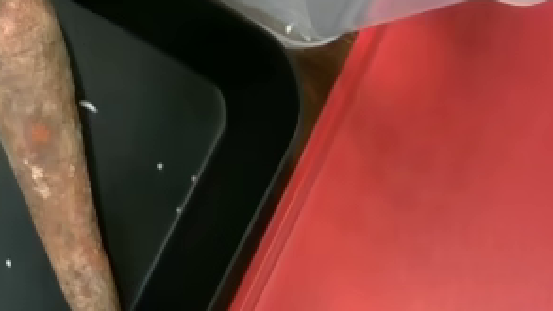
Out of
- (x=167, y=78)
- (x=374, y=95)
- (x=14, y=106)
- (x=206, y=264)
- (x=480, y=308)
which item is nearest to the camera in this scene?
(x=14, y=106)

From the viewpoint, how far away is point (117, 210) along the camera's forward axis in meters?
0.209

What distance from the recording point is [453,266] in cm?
26.6

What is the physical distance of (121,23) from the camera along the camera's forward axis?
20.8 cm

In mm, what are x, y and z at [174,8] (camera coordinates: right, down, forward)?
(-32, -46, 192)

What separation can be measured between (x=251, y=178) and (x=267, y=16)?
0.061 metres

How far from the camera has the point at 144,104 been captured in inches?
8.39

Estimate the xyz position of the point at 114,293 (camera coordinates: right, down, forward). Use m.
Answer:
(-0.054, 0.046, 0.196)

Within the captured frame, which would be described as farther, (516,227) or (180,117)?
(516,227)

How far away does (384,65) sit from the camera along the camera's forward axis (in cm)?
25.3

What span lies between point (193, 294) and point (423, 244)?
0.109 m

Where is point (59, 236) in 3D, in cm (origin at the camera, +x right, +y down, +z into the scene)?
(-6.8, 2.5, 18.3)

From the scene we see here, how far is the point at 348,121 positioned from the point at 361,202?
0.032 meters

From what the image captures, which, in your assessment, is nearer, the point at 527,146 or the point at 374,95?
the point at 374,95

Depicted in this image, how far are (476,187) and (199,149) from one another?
0.119 m

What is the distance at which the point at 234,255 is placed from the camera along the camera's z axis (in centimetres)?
18.5

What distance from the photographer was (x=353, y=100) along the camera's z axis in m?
0.247

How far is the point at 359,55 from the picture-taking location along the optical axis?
9.76 inches

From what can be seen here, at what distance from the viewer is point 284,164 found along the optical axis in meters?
0.189

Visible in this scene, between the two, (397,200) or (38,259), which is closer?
(38,259)

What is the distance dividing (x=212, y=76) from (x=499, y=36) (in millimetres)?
126

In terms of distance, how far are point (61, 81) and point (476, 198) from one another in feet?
0.577

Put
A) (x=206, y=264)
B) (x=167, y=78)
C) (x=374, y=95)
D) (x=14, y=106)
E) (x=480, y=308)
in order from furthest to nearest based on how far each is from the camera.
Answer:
(x=480, y=308) > (x=374, y=95) > (x=167, y=78) > (x=206, y=264) > (x=14, y=106)
